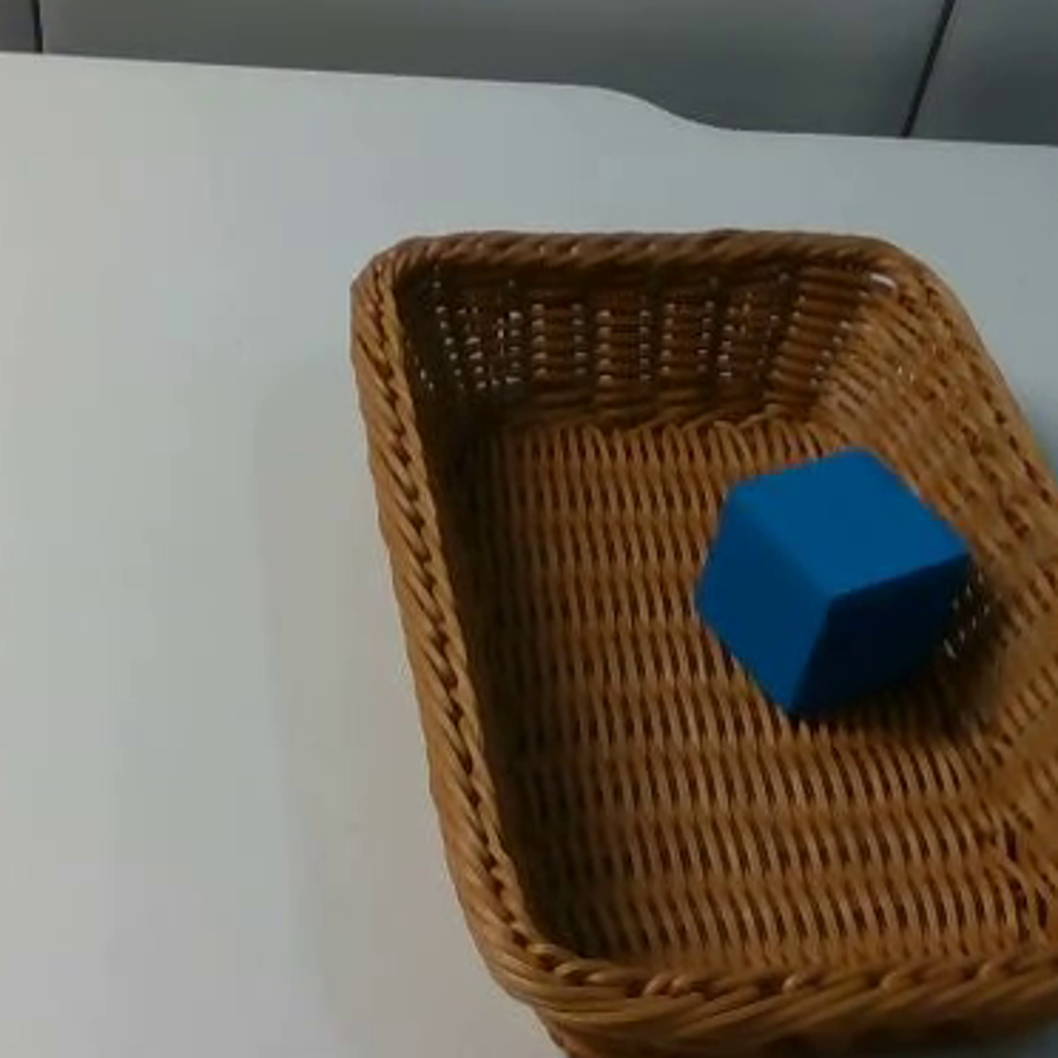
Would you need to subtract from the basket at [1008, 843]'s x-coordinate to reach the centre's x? yes
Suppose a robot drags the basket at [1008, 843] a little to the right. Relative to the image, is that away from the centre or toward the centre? away from the centre
